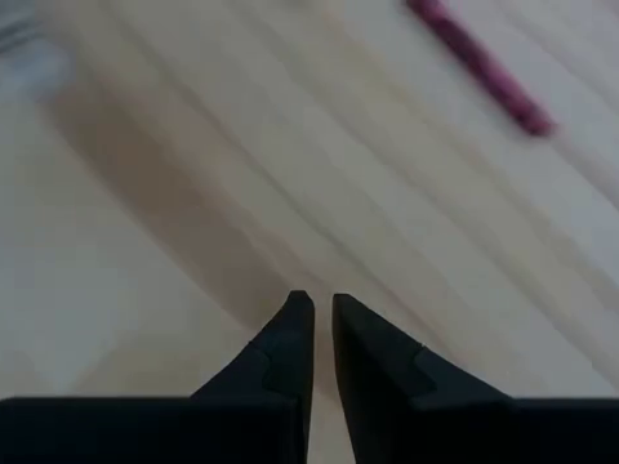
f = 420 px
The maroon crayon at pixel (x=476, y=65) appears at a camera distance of 17.2 cm.
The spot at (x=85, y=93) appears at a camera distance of 17.0 cm.
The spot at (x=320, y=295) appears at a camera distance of 15.8 cm.
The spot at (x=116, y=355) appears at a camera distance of 15.4 cm.
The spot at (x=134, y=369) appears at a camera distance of 15.3 cm.
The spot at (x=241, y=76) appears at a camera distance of 17.1 cm.
